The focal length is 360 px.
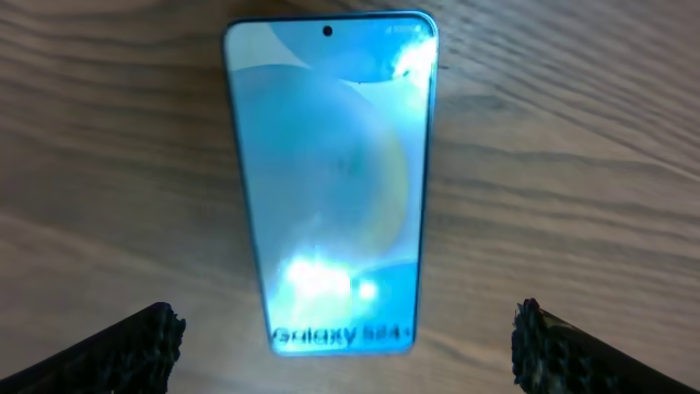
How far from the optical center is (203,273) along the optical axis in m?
0.17

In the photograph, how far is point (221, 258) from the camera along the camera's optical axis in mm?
168

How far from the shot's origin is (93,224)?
158 mm

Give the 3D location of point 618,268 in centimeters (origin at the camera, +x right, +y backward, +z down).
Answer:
(13.3, -17.5, 3.5)

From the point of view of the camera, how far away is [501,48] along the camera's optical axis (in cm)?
13.1

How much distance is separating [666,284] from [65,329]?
31.2 cm

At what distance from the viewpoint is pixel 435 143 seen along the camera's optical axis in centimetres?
14.6

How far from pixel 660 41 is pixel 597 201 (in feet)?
0.22

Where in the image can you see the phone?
[327, 187]

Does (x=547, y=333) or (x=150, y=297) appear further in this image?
(x=150, y=297)

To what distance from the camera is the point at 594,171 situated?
152 mm

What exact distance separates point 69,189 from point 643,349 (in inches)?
11.98

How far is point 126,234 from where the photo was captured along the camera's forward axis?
0.16 metres

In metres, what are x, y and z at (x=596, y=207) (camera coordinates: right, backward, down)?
(0.111, -0.160, 0.004)

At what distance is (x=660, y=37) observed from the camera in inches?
5.14

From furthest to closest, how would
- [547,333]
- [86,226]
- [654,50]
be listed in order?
[86,226] → [654,50] → [547,333]

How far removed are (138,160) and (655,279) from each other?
0.25 metres

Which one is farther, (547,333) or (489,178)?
(489,178)
